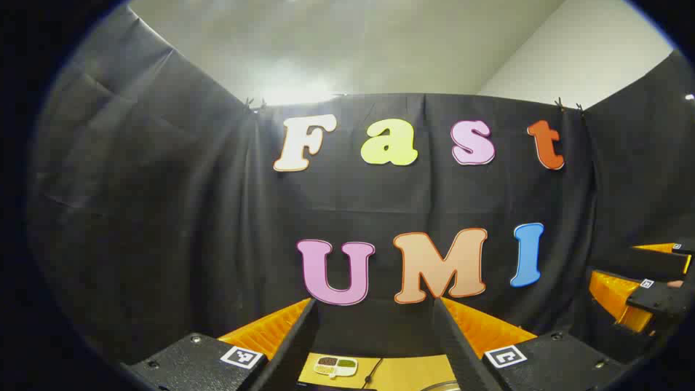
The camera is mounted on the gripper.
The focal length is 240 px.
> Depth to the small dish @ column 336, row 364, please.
roughly 66.0 cm
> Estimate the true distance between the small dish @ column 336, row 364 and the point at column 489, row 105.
roughly 140.1 cm
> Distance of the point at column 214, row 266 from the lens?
roughly 75.4 cm
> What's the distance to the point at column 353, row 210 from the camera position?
roughly 84.0 cm
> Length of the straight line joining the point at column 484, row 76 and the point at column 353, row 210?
roughly 131.1 cm
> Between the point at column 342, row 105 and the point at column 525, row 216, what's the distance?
roughly 97.3 cm
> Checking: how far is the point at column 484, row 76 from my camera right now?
roughly 113.3 cm
